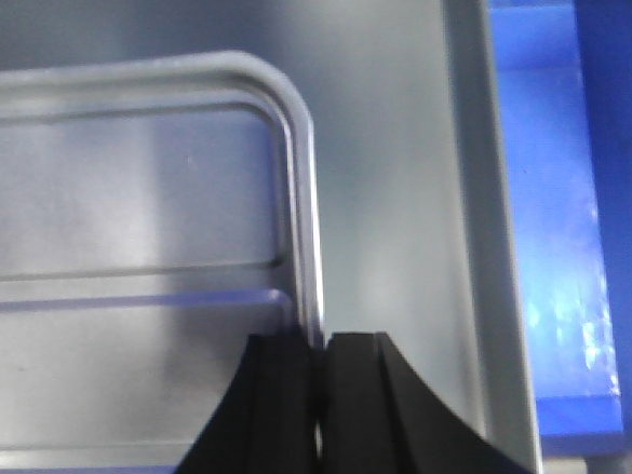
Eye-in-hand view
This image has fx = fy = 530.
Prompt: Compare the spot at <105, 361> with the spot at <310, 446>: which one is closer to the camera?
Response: spot at <310, 446>

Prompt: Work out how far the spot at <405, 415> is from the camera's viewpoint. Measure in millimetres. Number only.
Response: 80

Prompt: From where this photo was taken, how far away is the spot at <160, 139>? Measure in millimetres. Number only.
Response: 123

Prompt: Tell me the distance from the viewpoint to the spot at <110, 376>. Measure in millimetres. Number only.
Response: 124

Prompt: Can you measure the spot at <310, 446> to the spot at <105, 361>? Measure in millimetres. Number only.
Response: 66

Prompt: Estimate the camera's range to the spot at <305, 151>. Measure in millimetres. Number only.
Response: 121

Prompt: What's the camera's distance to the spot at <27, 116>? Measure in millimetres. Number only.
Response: 128

